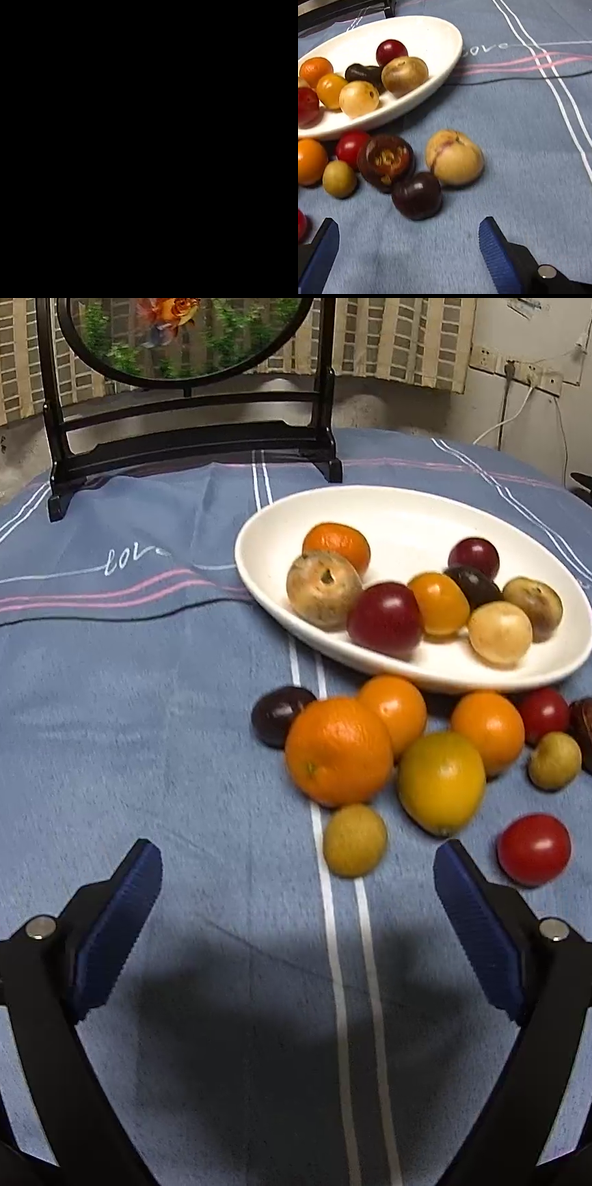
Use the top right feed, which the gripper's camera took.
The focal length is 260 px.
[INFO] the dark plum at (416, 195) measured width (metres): 0.031
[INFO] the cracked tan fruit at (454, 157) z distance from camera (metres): 0.155
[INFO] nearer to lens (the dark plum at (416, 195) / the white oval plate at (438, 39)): dark plum
